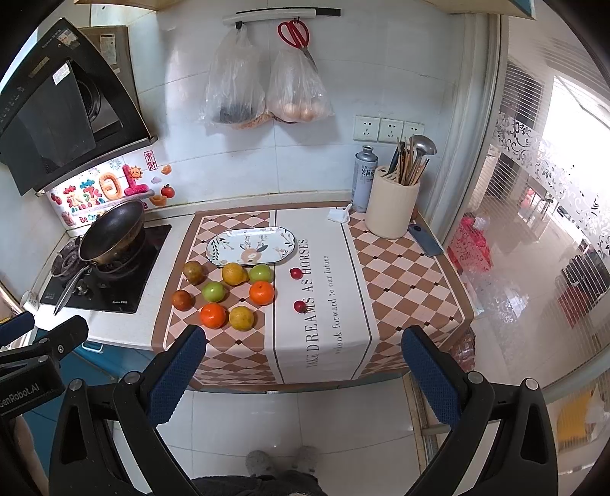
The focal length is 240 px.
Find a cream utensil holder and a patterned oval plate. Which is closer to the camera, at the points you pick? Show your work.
Cream utensil holder: at (392, 200), depth ≈ 64.4 cm
Patterned oval plate: at (257, 245), depth ≈ 72.6 cm
Compare the depths: 64.4 < 72.6
Closer to the camera: cream utensil holder
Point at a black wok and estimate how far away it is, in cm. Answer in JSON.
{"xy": [111, 235], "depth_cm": 68.6}
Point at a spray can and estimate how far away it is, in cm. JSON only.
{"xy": [365, 166], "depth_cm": 71.2}
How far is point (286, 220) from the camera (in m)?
0.819
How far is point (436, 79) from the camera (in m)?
0.527
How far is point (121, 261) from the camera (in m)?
0.601
